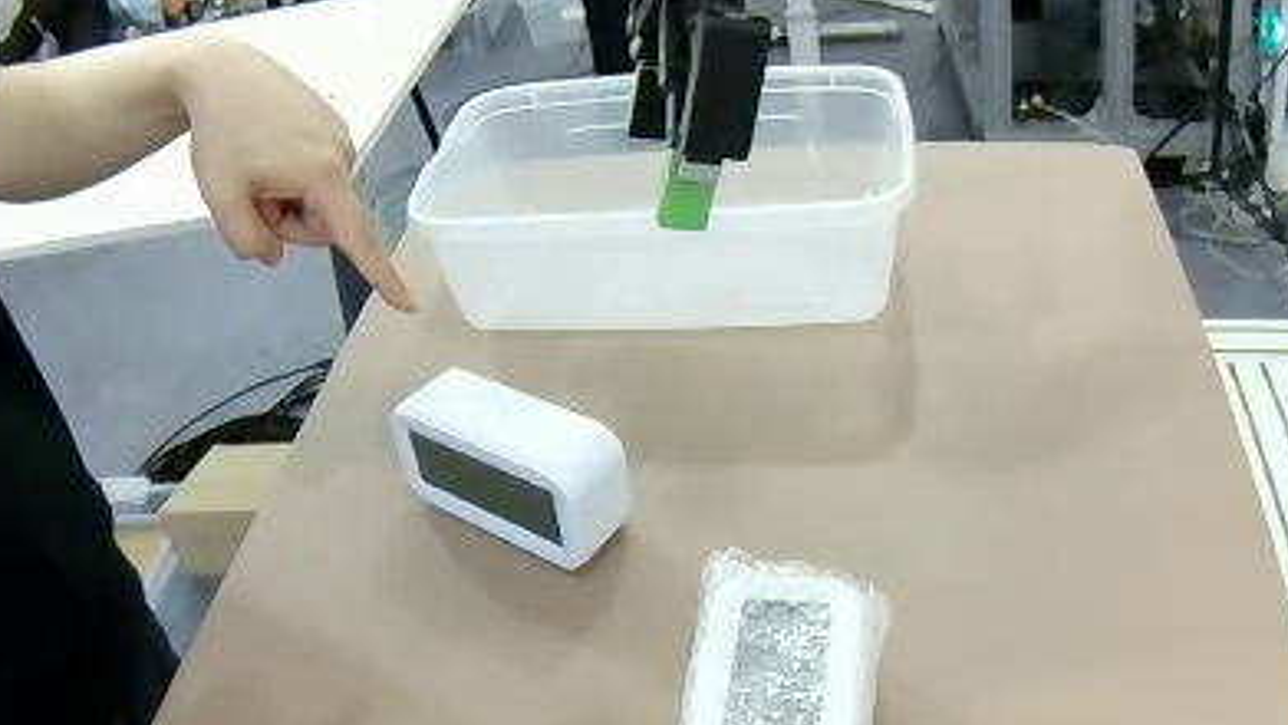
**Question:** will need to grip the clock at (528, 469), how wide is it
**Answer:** about 0.084m

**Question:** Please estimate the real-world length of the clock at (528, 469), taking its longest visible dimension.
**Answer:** about 0.140m

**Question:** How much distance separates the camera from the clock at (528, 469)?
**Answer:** about 0.608m

